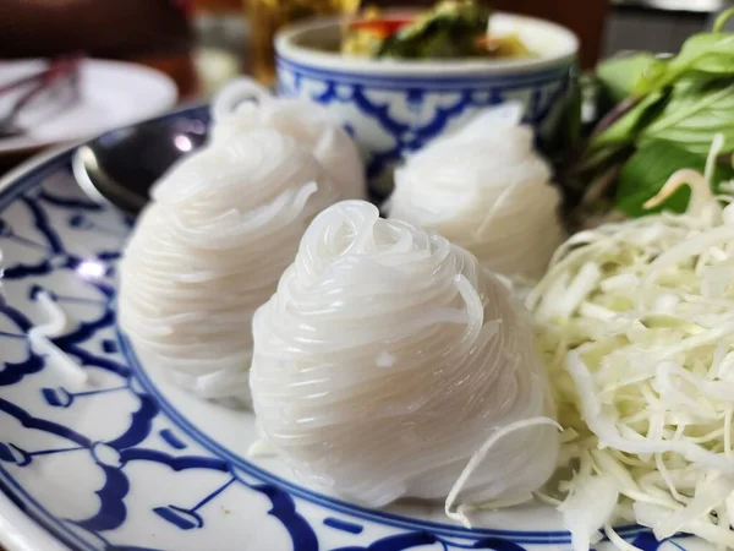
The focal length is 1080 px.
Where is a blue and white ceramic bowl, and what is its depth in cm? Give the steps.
Location: (425, 87)
Edge pixels: (280, 92), (571, 82)
Size in the image = sqrt((571 - 280)^2 + (92 - 82)^2) = 291 px
Actual size ≈ 11.0 cm
Distance = focal length * actual size / size in the image = 1080 * 11.0 / 291 = 40.8 cm
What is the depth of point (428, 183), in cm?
37.0
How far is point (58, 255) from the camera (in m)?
0.406
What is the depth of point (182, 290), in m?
0.333
